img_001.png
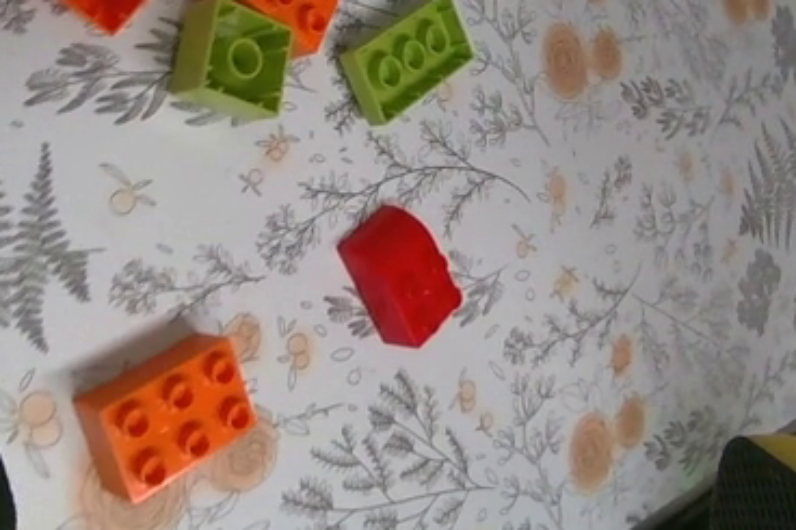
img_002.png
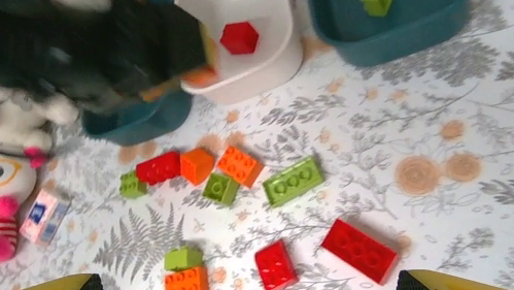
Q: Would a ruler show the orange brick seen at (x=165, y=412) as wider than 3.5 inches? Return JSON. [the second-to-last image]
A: {"value": false}
